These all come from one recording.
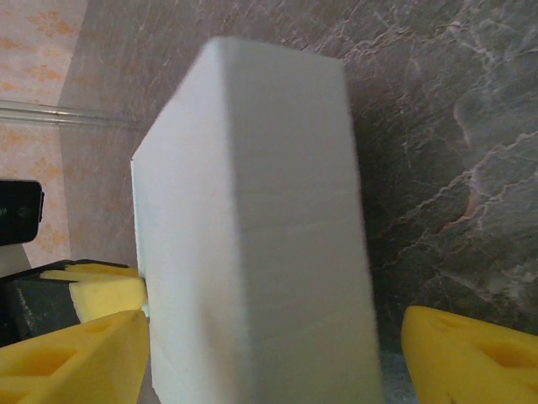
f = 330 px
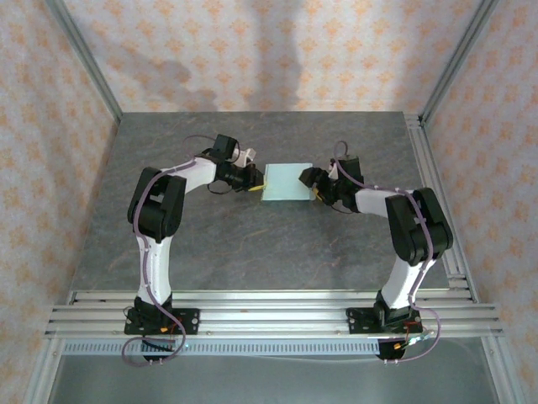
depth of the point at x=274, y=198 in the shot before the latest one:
72 mm
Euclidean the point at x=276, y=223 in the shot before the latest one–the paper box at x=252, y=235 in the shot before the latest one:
6 mm
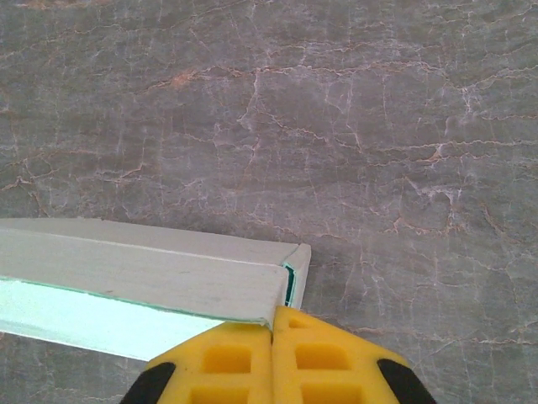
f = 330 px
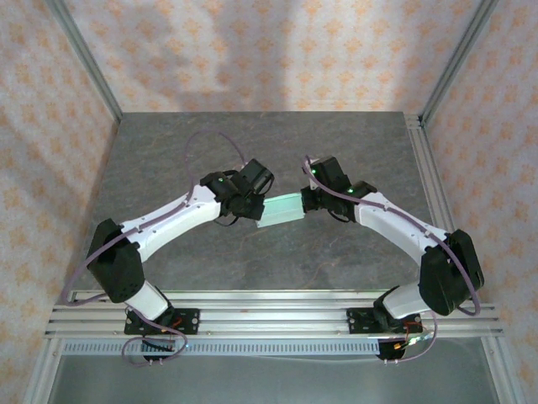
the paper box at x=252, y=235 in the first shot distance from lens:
70 mm
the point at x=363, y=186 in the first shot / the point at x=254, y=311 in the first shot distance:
72 mm
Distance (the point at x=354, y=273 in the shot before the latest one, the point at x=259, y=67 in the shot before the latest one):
164 mm
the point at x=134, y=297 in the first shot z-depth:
189 mm
